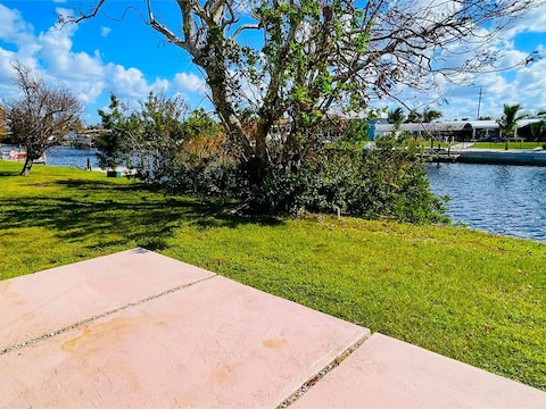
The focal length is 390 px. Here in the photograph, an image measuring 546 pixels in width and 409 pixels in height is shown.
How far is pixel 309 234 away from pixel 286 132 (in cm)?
220

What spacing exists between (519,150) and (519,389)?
125 ft

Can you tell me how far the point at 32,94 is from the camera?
41.7ft

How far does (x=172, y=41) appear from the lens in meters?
6.31

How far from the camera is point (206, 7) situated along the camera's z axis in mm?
6243

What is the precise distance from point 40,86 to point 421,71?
12689mm

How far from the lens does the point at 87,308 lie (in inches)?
107

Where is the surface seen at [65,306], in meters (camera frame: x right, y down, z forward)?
(-1.53, 0.75, 2.76)

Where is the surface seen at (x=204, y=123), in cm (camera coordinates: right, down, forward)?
(-184, -216, 1019)

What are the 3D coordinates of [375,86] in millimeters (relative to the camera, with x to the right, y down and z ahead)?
(1573, -1811, 6055)

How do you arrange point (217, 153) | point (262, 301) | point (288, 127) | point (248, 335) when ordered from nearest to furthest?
1. point (248, 335)
2. point (262, 301)
3. point (288, 127)
4. point (217, 153)

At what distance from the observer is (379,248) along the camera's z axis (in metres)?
4.65

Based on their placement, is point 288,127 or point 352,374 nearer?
point 352,374

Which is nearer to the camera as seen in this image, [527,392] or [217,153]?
[527,392]

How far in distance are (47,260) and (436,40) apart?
586cm

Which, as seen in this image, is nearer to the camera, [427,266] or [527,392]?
[527,392]

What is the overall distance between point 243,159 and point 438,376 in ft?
18.3

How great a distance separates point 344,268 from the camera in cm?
384

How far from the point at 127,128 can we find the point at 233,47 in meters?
6.75

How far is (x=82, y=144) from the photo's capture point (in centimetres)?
1991

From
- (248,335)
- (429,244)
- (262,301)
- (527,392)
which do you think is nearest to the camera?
(527,392)

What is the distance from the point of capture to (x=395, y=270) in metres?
3.83

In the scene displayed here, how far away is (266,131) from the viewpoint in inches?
255
